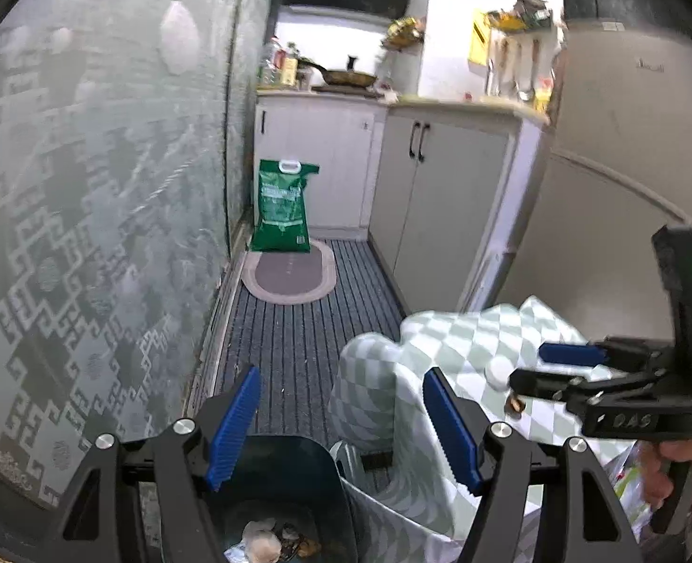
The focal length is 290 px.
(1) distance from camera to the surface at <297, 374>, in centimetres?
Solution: 75.8 cm.
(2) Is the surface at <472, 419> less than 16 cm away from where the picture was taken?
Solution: Yes.
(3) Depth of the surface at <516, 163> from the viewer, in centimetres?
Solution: 47.6 cm.
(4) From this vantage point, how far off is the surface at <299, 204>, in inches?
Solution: 49.2 in.
